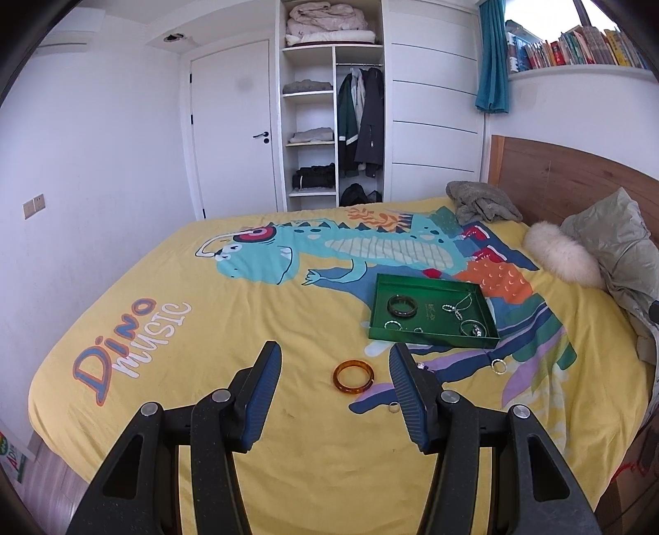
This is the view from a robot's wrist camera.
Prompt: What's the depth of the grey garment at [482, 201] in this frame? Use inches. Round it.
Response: 36 inches from the camera.

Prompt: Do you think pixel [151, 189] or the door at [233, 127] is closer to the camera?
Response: The closer one is pixel [151, 189].

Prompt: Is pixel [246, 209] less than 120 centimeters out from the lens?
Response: no

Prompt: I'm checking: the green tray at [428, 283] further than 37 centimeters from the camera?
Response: yes

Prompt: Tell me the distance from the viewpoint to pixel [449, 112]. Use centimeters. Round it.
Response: It's 133 centimeters away.

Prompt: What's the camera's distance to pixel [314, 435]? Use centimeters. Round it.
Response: Depth: 35 centimeters.

